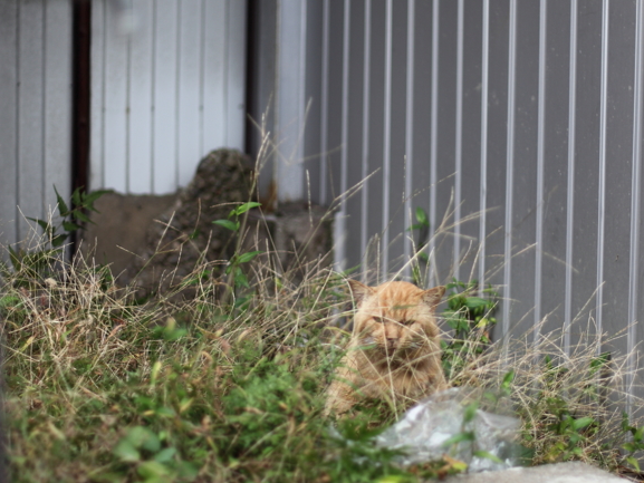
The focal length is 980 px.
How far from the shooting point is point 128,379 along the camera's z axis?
3.07 meters

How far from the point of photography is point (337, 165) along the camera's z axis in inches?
213

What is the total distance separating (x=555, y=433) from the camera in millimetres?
3298

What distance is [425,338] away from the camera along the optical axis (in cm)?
319

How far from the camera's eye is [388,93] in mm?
4965

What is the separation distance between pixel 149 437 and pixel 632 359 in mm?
1839

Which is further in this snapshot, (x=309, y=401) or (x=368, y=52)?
(x=368, y=52)

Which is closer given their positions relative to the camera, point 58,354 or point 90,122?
point 58,354

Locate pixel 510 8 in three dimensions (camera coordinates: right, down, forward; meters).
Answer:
(0.79, -0.97, 4.09)

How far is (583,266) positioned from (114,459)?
2.00 meters

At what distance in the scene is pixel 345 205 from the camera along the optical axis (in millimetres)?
5344

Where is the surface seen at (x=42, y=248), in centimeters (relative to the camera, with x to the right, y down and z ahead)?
(-125, 3, 445)

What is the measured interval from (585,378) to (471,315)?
0.77 m

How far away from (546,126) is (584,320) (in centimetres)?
79

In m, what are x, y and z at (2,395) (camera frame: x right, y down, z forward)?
(-0.89, 0.43, 2.76)

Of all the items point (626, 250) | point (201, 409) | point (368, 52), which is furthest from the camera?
point (368, 52)

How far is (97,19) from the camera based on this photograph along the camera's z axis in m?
5.74

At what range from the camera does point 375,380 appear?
127 inches

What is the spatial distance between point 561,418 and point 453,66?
181cm

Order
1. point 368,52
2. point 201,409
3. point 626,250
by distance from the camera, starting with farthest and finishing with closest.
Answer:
point 368,52
point 626,250
point 201,409

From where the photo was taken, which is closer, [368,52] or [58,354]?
[58,354]

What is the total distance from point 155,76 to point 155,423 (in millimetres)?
3503

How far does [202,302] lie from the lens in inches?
148
